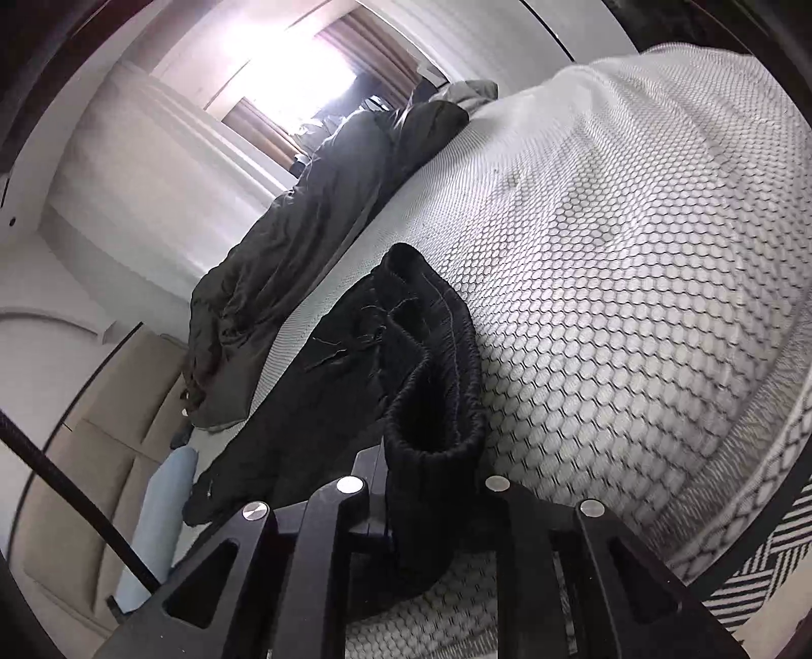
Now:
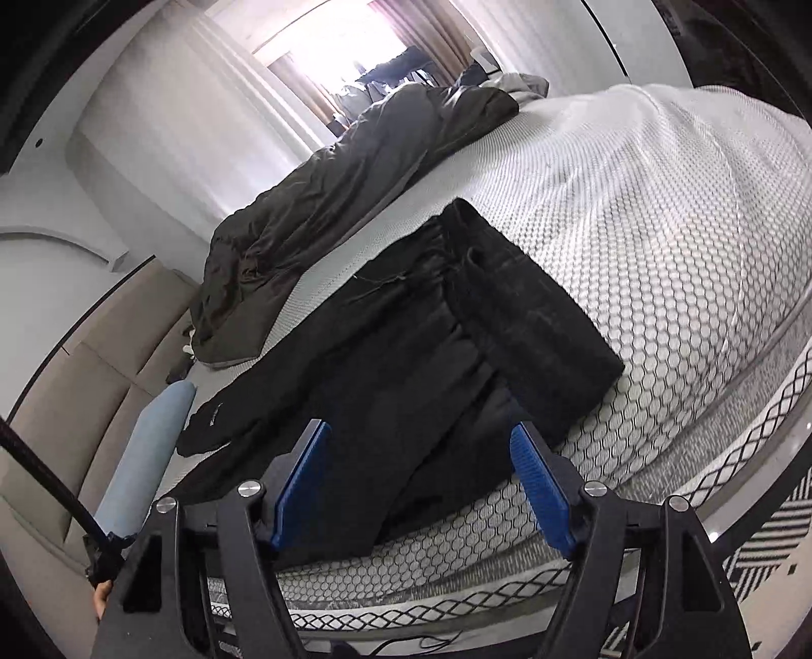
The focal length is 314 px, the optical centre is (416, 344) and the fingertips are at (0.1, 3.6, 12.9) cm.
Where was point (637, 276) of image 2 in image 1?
[600, 294]
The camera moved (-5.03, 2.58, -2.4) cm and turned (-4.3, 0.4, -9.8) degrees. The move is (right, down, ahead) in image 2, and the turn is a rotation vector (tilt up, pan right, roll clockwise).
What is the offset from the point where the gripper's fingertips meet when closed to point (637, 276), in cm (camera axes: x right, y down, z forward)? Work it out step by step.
Match in image 1: (600, 294)
Lens distortion: too large to triangulate
Estimated depth ~ 18.7 cm
Right of the camera ~ 16.5 cm
Down from the camera ~ -5.1 cm
From the fingertips = (right, down, depth) - fingertips = (16.5, -5.1, 18.7) - (0.1, 3.6, 12.9) = (16.4, -8.7, 5.8) cm
Between the fingers? no
